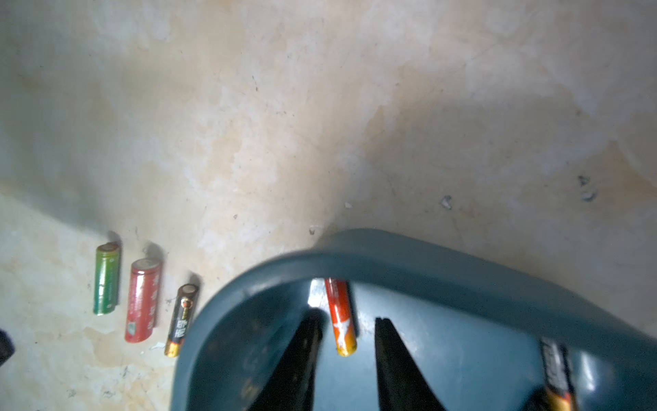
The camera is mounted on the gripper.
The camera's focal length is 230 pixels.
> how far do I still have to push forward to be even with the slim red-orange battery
roughly 1.3 cm
